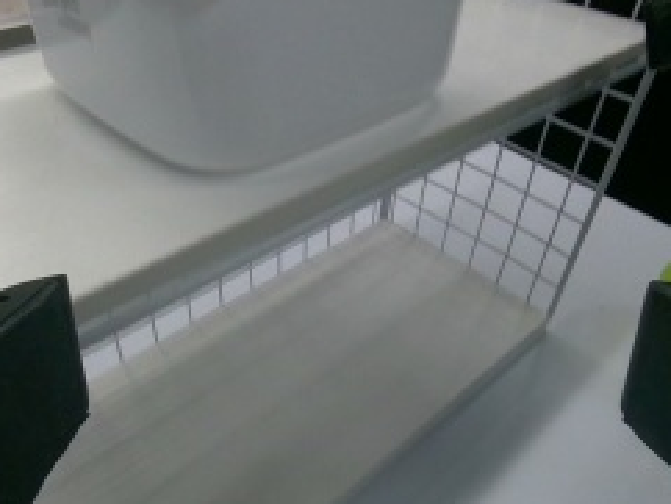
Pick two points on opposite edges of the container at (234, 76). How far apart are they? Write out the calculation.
Real size ≈ 12.9 cm
Opposite edges: (54, 78), (439, 78)
Size in pixels = 439 - 54 = 385 px
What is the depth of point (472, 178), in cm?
55.8
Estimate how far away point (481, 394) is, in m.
0.378
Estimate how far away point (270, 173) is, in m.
0.169
